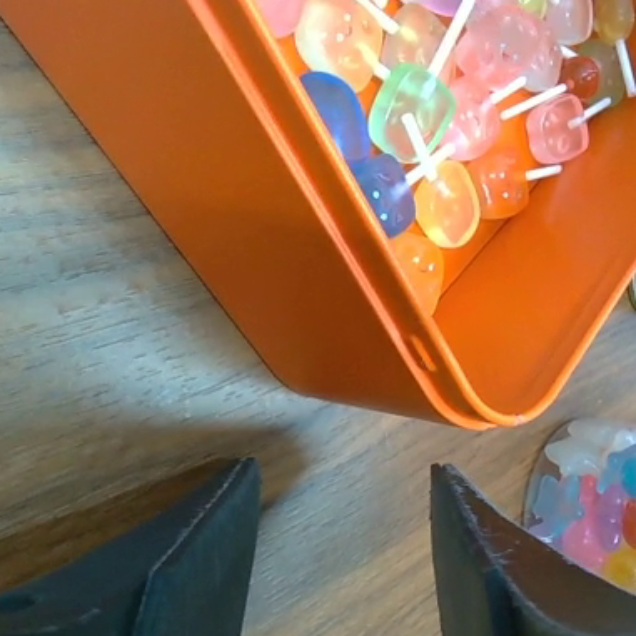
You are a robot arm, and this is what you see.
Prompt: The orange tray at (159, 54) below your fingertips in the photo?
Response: no

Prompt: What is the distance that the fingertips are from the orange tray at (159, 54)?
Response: 9.2 cm

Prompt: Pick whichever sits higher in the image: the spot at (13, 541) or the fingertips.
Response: the fingertips

